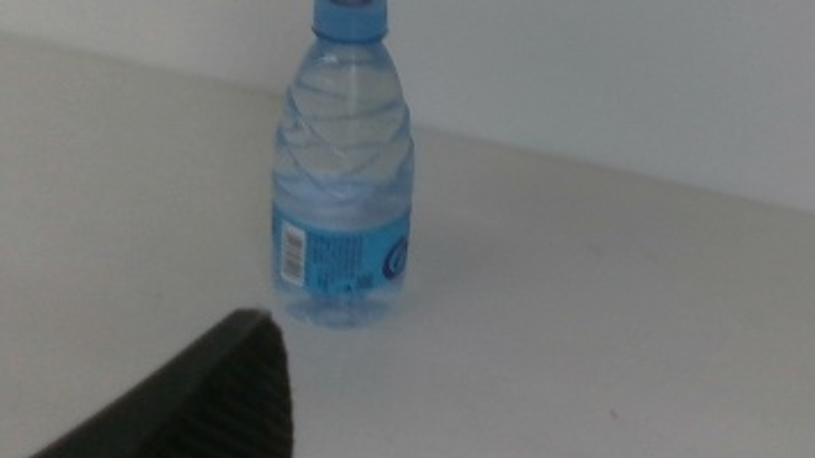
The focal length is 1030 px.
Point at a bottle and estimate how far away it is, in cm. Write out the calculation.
Position in the image: (346, 159)
Endpoints: (275, 141), (413, 141)
Size in pixels = 413 − 275 = 138 px
Physical size ≈ 6.1 cm
Depth = focal length × physical size / size in pixels = 1030 × 6.1 / 138 = 45.5 cm
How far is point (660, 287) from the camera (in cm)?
57.2
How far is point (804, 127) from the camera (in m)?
0.64
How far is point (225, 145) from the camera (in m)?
0.63
